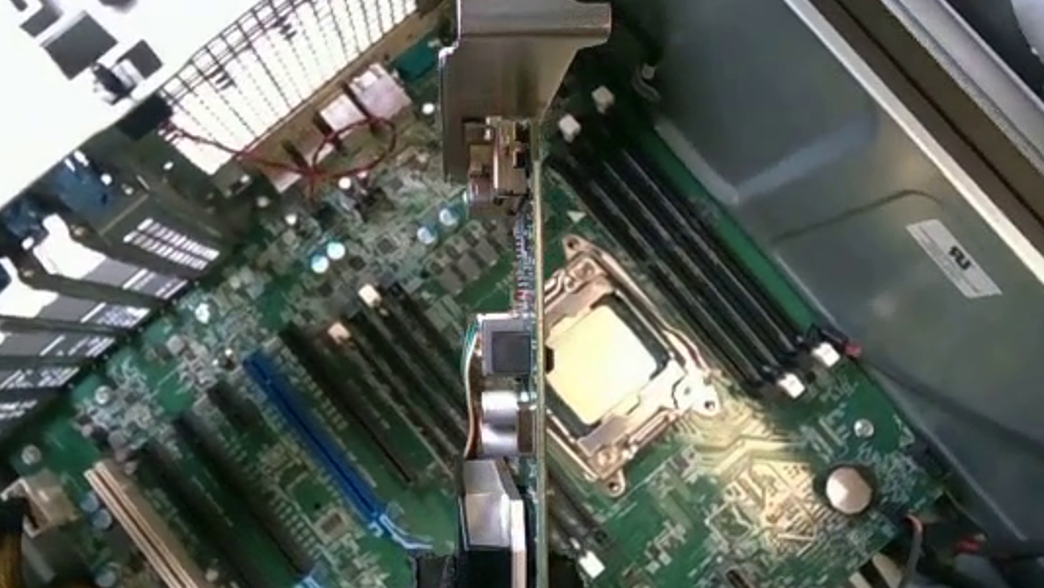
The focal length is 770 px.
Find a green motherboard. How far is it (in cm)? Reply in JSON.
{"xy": [284, 410], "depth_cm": 33.8}
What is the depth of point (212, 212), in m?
0.32
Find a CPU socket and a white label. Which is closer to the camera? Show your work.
CPU socket: at (627, 375), depth: about 33.8 cm
White label: at (933, 234), depth: about 23.3 cm
Compare the depths: 23.3 < 33.8
Closer to the camera: white label
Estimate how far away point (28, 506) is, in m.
0.30
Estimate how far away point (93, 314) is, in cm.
30.3
